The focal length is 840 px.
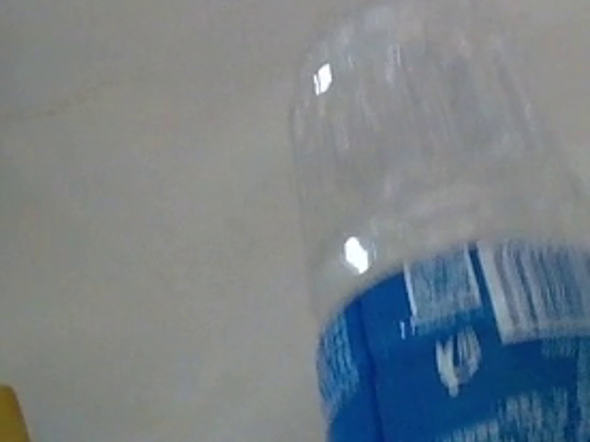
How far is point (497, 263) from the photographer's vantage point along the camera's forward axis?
142mm

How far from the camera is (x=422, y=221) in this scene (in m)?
0.154

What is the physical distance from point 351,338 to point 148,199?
0.117m

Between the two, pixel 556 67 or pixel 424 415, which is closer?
pixel 424 415

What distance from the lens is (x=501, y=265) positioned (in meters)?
0.142

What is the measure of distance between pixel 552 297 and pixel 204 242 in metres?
0.121

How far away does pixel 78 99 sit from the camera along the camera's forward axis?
282 millimetres

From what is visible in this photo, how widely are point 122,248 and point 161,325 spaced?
1.15 inches

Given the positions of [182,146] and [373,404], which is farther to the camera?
[182,146]

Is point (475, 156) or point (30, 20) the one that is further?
point (30, 20)

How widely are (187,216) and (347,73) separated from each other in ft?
0.255

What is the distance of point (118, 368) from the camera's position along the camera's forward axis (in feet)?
0.733

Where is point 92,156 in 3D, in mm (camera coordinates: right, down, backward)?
(-60, -20, -267)

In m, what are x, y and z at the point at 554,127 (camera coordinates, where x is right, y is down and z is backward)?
(0.073, -0.026, -0.229)

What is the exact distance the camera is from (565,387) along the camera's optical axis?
0.128 meters

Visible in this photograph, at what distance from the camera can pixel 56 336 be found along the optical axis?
0.234 m

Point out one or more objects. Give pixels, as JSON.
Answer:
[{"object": "clear blue-labelled bottle", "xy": [482, 411]}]

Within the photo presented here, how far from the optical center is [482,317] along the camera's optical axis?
0.136 metres
